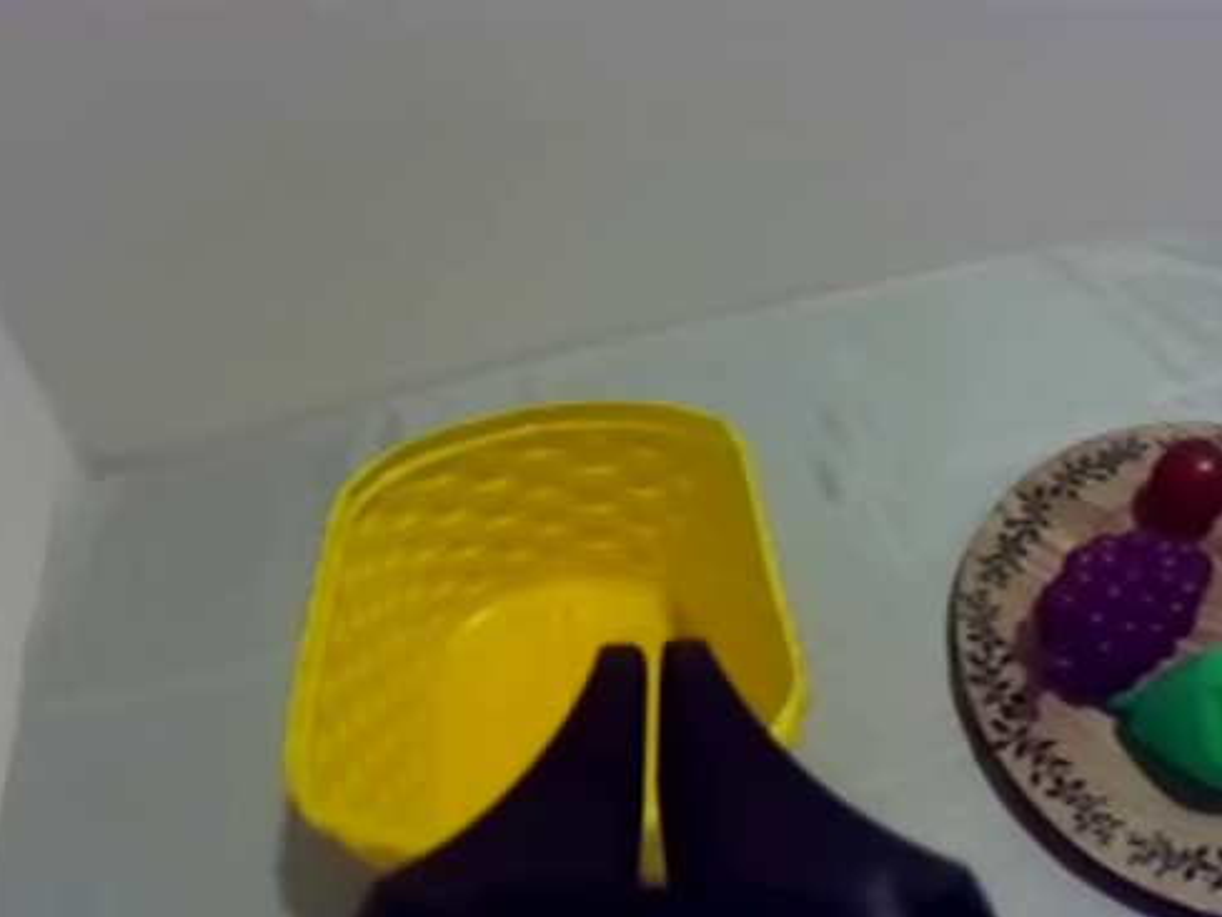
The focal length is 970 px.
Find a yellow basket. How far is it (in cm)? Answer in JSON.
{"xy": [547, 534], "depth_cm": 50.6}
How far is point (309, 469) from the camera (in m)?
0.65
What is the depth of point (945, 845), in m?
0.39
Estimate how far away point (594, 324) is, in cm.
70.9
